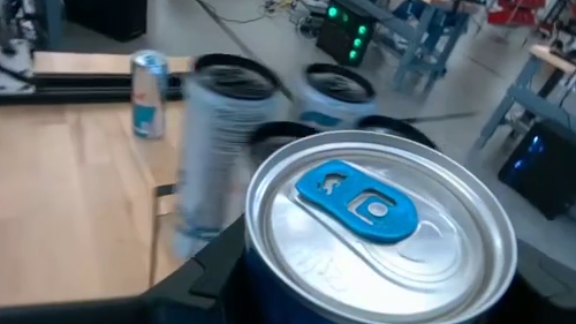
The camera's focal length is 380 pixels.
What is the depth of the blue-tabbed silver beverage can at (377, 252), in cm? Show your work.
Actual span ≈ 5.5 cm
Edge pixels: (245, 254), (516, 251)
Span in pixels = √((516 - 245)² + (254 - 251)²) = 271 px
Distance = focal length · actual span / span in pixels = 380 · 5.5 / 271 = 7.7 cm
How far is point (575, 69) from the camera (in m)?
2.361
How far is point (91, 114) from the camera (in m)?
0.626
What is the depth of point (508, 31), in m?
5.275
